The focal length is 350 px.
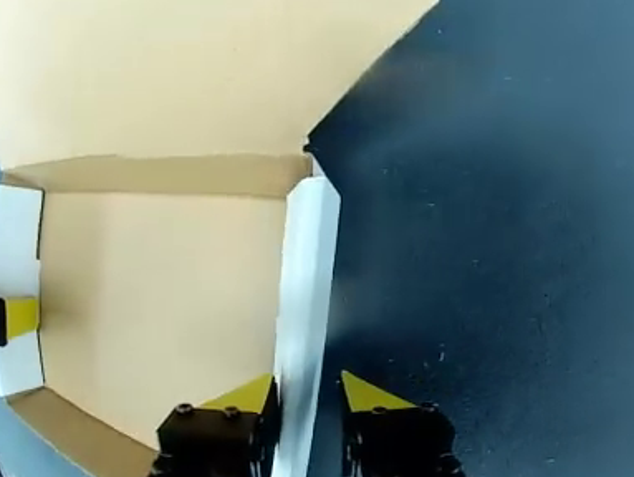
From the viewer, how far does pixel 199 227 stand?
14.7 cm

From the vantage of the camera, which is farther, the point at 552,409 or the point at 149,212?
the point at 149,212

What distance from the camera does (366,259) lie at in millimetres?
126

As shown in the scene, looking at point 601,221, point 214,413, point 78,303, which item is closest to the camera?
point 214,413

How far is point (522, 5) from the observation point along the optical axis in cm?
11.3

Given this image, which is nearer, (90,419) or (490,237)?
(490,237)

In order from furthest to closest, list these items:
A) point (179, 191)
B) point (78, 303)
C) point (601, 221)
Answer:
point (78, 303)
point (179, 191)
point (601, 221)

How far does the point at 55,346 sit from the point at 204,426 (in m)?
0.180

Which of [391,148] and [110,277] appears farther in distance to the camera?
[110,277]

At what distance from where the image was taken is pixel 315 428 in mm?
127

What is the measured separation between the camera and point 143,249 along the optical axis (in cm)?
15.6

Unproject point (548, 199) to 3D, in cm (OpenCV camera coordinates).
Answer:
(8.6, -1.5, 10.8)

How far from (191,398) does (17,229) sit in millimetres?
150

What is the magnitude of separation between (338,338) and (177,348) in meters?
0.076

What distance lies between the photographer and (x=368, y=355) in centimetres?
12.3

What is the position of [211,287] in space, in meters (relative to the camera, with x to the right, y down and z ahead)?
(-0.045, 0.021, 0.143)

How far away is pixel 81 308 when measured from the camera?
6.59 inches

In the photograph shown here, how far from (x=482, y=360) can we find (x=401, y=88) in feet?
0.352

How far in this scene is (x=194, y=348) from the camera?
0.144 metres

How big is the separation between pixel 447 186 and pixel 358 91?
0.051 meters

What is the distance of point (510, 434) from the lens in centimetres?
10.5

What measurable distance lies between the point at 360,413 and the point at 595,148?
0.428ft

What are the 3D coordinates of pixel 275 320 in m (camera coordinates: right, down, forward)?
(-0.016, 0.032, 0.135)
